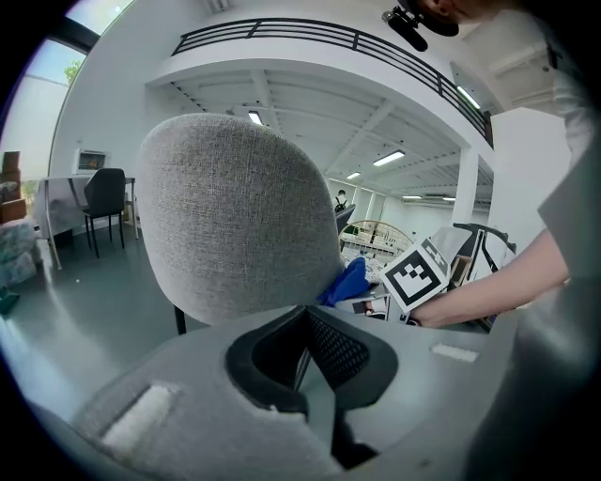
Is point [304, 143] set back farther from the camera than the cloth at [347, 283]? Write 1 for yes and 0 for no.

1

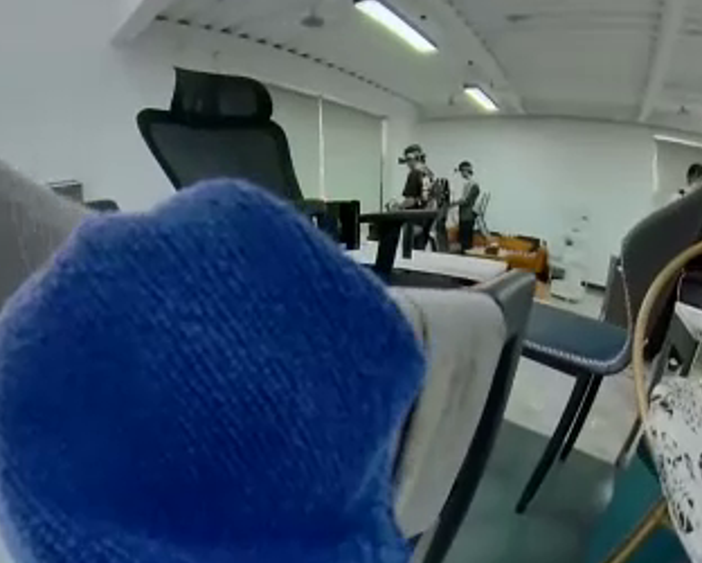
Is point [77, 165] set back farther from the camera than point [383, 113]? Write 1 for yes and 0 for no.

0

